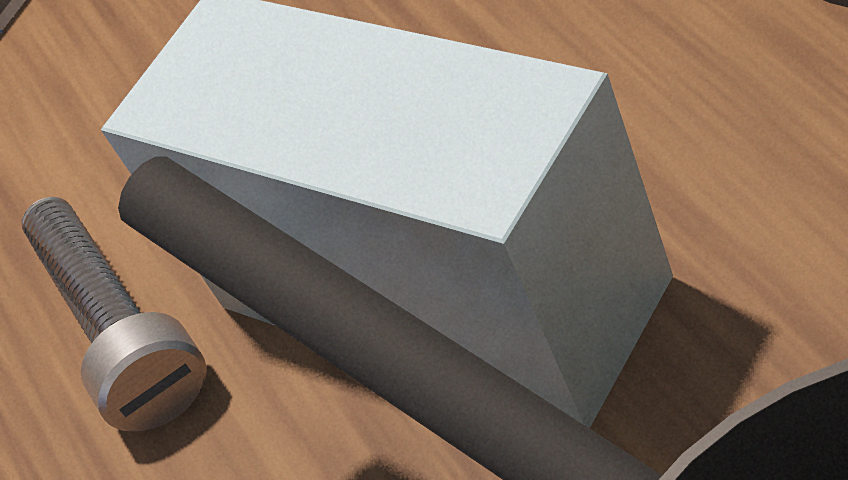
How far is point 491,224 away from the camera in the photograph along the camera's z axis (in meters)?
0.44

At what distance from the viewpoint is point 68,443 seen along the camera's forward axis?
1.856 feet

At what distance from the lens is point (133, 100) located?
51.2cm

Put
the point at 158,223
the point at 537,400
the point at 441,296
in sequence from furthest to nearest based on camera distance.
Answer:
the point at 441,296 → the point at 158,223 → the point at 537,400

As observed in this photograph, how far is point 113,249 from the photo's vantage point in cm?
61.6

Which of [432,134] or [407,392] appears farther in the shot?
[432,134]

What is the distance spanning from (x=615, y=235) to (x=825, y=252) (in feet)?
0.25

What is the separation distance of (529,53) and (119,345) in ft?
0.61

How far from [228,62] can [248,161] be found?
4.4 centimetres

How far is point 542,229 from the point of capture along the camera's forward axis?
449 millimetres

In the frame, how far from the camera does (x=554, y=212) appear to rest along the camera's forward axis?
1.484ft

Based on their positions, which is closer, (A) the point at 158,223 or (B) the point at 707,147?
(A) the point at 158,223

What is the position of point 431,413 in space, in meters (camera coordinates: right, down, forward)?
(0.002, 0.042, 0.403)

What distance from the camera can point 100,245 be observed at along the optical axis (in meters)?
0.62

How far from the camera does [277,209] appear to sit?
0.49 m

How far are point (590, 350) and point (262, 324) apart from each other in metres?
0.13

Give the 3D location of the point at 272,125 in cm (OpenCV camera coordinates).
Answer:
(-4.4, -3.3, 48.6)
